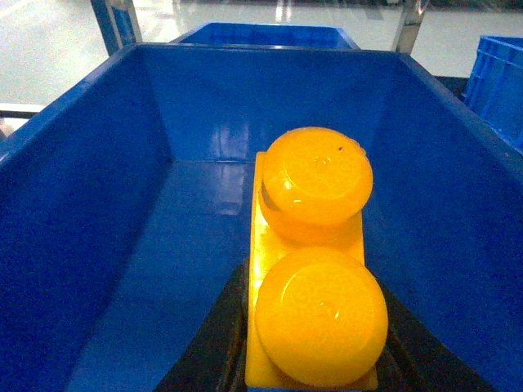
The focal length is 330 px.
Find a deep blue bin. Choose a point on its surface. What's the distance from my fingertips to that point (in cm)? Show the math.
Where the fingertips would meet: at (296, 277), depth: about 10.0 cm
Deep blue bin: at (216, 33), depth: about 80.7 cm
Ahead = object depth - fingertip depth = 80.7 - 10.0 = 70.7 cm
Right of the fingertips: about -13.5 cm
Down from the fingertips: about -44.4 cm
Straight-line distance = sqrt(ahead^2 + right^2 + down^2) = sqrt(70.7^2 + (-13.5)^2 + (-44.4)^2) = 84.6 cm
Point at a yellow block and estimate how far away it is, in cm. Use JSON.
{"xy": [316, 332], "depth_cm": 6.2}
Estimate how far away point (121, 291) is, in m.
0.337
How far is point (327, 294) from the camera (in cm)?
6.4
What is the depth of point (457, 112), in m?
0.279
